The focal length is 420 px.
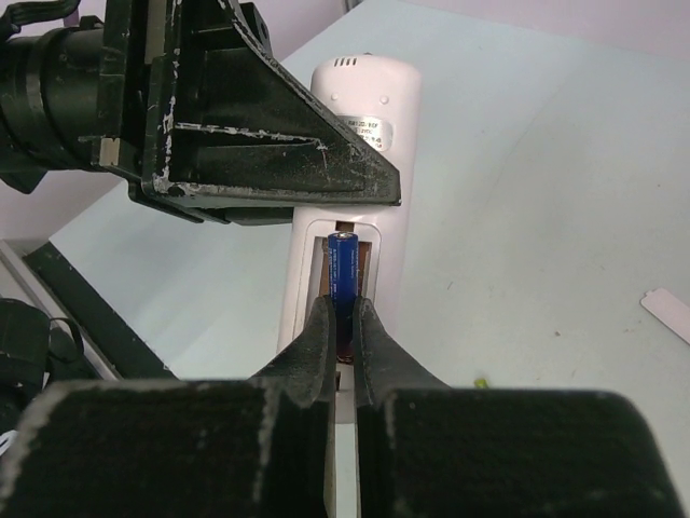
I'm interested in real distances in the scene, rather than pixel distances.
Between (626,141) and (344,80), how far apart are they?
1.503 ft

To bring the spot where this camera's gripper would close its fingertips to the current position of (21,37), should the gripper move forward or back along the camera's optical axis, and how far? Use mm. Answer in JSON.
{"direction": "forward", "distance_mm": 26}

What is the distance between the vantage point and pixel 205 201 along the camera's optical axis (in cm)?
15.6

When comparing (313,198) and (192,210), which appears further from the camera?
(192,210)

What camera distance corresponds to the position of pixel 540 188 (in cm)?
46.7

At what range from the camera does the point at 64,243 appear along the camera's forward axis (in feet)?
1.82

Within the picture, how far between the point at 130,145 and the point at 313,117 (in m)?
0.07

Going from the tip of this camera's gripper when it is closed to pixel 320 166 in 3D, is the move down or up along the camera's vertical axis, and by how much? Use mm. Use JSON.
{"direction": "up", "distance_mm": 51}

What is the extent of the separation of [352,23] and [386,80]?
67.3 cm

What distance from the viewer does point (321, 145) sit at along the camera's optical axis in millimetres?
153

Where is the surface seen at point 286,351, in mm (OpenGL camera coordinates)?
(-15, -20, -97)

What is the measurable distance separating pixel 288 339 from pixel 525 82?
55.3 cm

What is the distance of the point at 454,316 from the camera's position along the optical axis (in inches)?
15.79

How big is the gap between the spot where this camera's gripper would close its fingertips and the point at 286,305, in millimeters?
29

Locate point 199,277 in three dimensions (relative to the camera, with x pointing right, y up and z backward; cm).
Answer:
(-17.1, -1.8, -48.0)

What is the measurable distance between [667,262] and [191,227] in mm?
521

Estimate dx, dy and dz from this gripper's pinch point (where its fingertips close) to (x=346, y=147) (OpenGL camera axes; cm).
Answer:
(0.0, 5.8, -0.2)

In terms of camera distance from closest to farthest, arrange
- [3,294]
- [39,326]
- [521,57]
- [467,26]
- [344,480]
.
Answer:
[344,480] < [39,326] < [3,294] < [521,57] < [467,26]

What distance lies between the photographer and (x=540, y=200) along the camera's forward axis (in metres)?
0.46

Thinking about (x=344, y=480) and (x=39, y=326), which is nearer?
(x=344, y=480)

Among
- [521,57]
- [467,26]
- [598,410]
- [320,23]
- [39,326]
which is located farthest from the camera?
[320,23]

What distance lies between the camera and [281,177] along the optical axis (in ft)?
0.50

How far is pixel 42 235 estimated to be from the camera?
579 millimetres

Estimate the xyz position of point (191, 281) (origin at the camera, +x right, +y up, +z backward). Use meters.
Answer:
(-0.181, -0.022, -0.481)

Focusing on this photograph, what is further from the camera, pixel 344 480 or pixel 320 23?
pixel 320 23

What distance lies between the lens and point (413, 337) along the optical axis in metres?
0.40
